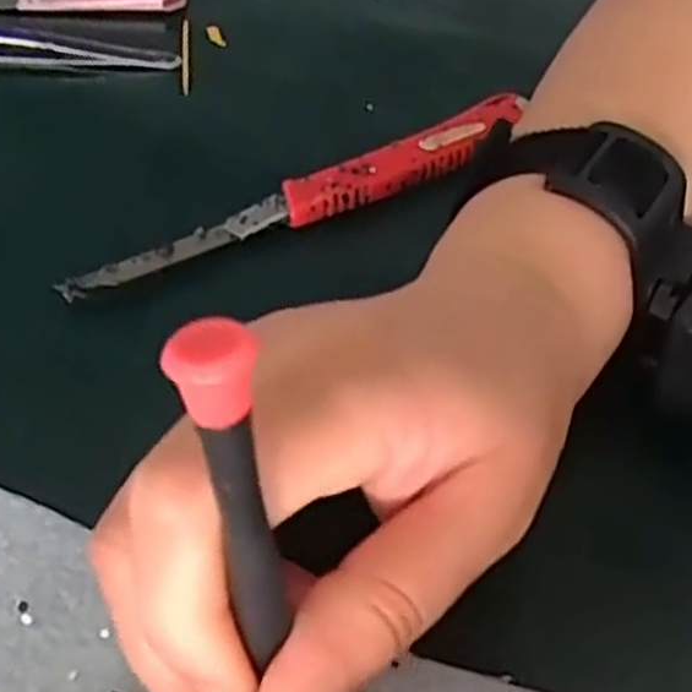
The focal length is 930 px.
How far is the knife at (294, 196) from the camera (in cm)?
32.5
